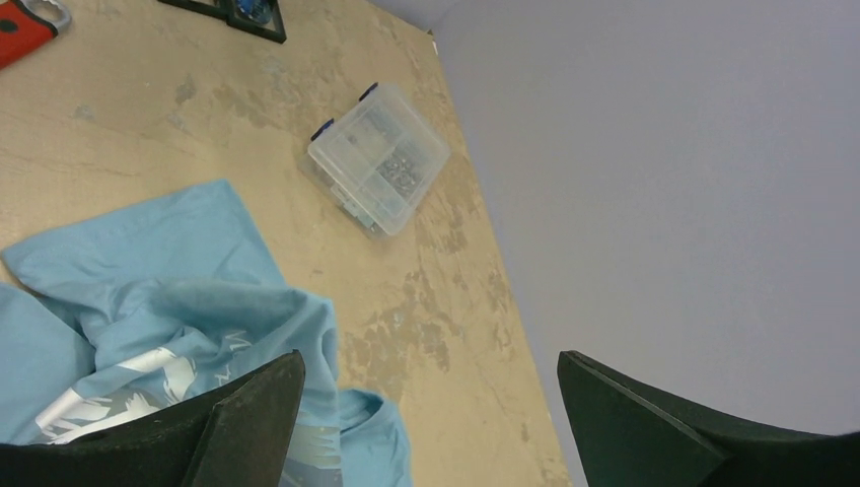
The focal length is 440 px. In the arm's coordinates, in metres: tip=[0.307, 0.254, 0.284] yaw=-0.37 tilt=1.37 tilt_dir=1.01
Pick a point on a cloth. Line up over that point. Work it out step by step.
Cloth: pixel (168, 308)
Going straight down, the gripper lands at: (176, 447)
Offset right in the picture ≈ -0.042 m
Offset up in the picture ≈ 0.079 m
Picture right, in the arm's axes = (cos(yaw), sin(yaw)) = (cos(-0.37), sin(-0.37)) = (0.932, -0.362)
Picture up, in the arm's axes = (-sin(yaw), cos(yaw)) = (0.362, 0.932)
Move = offset right × picture right + offset up × picture up = -0.042 × (0.932, -0.362) + 0.079 × (0.362, 0.932) = (-0.011, 0.089) m
Goal = tip + move = (0.307, 0.254) + (-0.011, 0.089) = (0.296, 0.343) m
Length of the move = √((-0.011)² + 0.089²) = 0.090 m
Lined up to begin with (within 0.02 m)? 0.090 ≥ 0.02, so no
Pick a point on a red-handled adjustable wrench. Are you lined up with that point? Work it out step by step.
Red-handled adjustable wrench: pixel (27, 30)
Going straight down, the gripper lands at: (176, 447)
Offset right in the picture ≈ -0.190 m
Offset up in the picture ≈ 0.277 m
Picture right, in the arm's axes = (cos(yaw), sin(yaw)) = (cos(-0.37), sin(-0.37)) = (0.932, -0.362)
Picture up, in the arm's axes = (-sin(yaw), cos(yaw)) = (0.362, 0.932)
Move = offset right × picture right + offset up × picture up = -0.190 × (0.932, -0.362) + 0.277 × (0.362, 0.932) = (-0.077, 0.327) m
Goal = tip + move = (0.307, 0.254) + (-0.077, 0.327) = (0.230, 0.581) m
Length of the move = √((-0.077)² + 0.327²) = 0.336 m
Lined up (within 0.02 m)? 0.336 ≥ 0.02, so no
